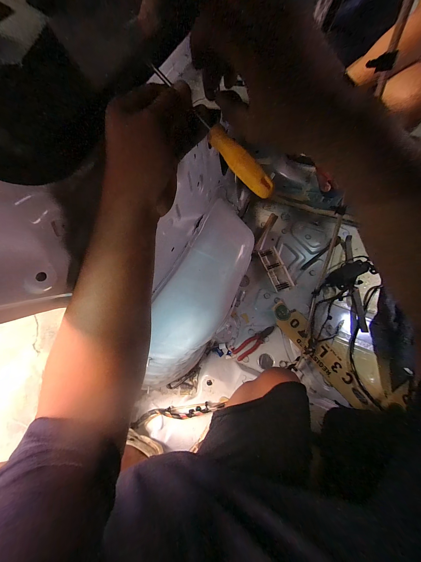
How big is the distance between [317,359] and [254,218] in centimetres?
69.3

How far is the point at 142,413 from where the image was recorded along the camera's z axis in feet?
2.575

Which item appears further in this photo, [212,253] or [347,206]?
[347,206]

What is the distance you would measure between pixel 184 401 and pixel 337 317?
709 mm

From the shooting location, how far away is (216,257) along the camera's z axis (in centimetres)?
53.9

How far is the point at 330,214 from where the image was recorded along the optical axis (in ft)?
3.006

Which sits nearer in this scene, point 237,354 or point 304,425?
point 304,425

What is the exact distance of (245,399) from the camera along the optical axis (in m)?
0.442

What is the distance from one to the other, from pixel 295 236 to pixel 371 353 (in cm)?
58.4

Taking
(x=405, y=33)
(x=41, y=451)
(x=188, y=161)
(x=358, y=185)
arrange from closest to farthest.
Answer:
(x=41, y=451) → (x=188, y=161) → (x=405, y=33) → (x=358, y=185)

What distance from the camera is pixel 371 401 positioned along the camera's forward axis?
723 mm

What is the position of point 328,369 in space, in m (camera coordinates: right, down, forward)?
(0.456, 0.340, 0.775)

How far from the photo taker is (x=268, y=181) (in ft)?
0.701

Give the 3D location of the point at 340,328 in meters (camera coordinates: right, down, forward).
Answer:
(0.545, 0.198, 0.842)

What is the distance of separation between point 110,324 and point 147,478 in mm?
271

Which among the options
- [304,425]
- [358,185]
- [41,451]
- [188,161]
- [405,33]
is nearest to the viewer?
[41,451]

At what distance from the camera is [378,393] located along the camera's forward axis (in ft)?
2.400

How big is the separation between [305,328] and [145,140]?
33.00 inches

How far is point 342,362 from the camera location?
2.557 feet

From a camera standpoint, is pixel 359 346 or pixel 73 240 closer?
pixel 73 240

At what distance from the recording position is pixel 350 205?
84.0cm

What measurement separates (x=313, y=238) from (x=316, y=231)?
0.116 feet

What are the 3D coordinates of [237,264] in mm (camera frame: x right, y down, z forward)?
(78, -48, 573)
